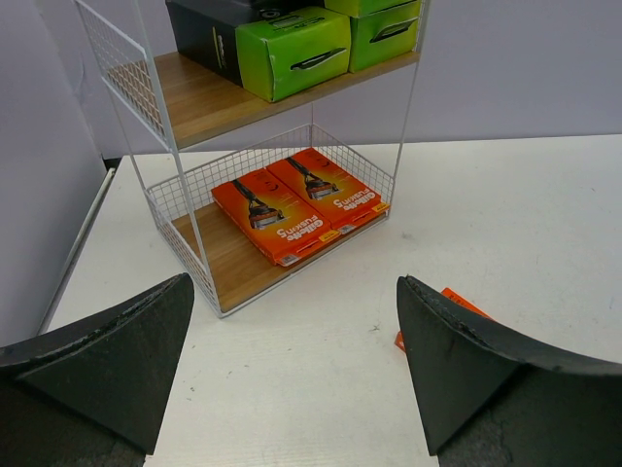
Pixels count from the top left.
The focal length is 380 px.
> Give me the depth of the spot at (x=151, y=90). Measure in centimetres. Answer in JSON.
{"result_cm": 28.7}
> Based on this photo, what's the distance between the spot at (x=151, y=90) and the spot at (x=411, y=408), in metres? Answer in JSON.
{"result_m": 0.383}
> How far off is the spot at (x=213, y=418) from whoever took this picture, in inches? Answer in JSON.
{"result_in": 15.3}
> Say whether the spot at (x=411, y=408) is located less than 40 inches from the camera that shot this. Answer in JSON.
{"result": true}
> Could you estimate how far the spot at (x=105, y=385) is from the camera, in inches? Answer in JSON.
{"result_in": 3.4}
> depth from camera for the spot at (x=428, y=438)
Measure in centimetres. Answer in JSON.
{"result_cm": 11.2}
